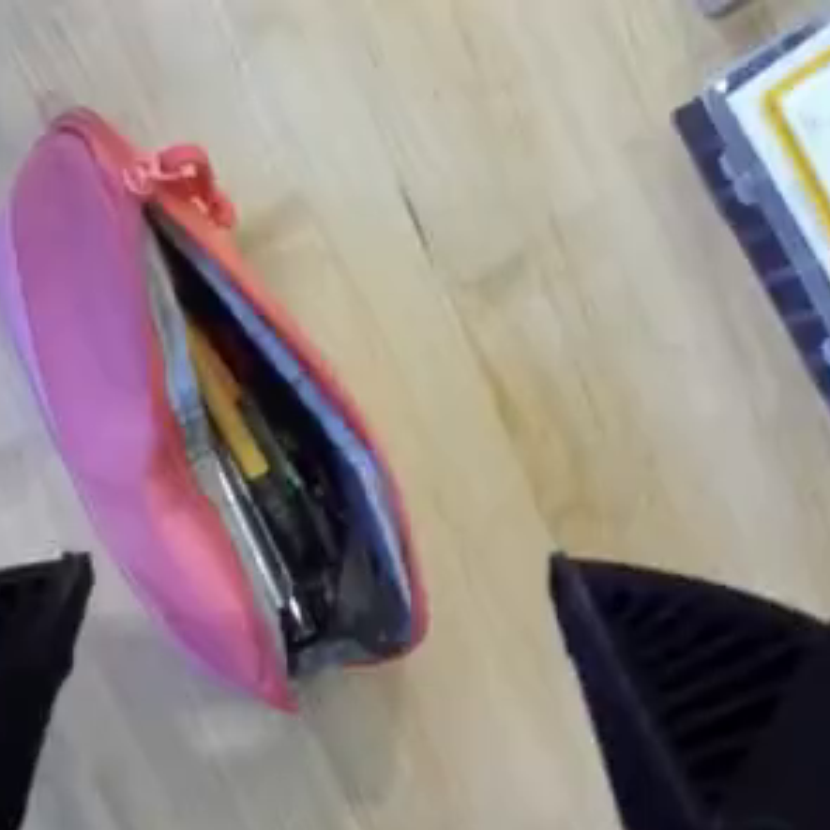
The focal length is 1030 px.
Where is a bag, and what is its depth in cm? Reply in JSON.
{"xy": [257, 409], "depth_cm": 39.8}
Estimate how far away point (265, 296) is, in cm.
34.2
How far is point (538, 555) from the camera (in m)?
0.470
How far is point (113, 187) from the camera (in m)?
0.325
